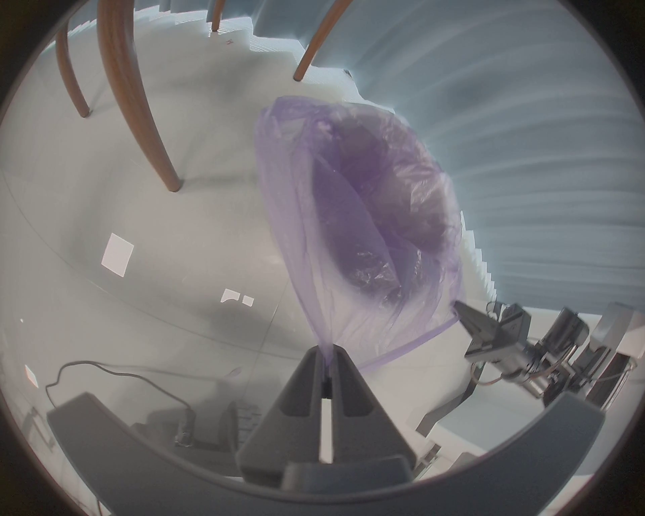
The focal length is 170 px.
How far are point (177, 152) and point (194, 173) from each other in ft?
0.20

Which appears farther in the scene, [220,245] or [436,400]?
[436,400]

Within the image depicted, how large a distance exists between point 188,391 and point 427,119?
94.7cm

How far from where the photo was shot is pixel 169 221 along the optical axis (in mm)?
250

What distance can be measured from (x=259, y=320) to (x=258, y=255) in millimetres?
136

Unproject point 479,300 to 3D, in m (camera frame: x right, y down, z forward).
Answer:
(1.238, 0.327, 1.057)

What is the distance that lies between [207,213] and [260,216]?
0.341 ft

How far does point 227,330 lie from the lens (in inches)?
12.01

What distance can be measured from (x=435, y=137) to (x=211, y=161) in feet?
2.19

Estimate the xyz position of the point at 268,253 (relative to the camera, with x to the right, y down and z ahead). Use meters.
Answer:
(-0.109, -0.011, 0.344)

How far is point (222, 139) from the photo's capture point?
28.3cm

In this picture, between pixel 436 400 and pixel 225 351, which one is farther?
pixel 436 400

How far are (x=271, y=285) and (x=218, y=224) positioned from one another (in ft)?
0.52

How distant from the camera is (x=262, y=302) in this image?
340 millimetres

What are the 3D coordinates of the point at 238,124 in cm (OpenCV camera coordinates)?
(-18.2, -28.9, 29.3)

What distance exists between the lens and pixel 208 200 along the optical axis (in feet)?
0.93

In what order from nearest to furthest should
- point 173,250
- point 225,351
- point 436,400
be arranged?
1. point 173,250
2. point 225,351
3. point 436,400

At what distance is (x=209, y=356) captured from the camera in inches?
11.20

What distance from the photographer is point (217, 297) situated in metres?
0.30

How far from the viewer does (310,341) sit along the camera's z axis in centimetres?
39.7

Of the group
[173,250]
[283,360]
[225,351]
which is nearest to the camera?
[173,250]

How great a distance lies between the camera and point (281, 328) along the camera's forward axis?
0.36m
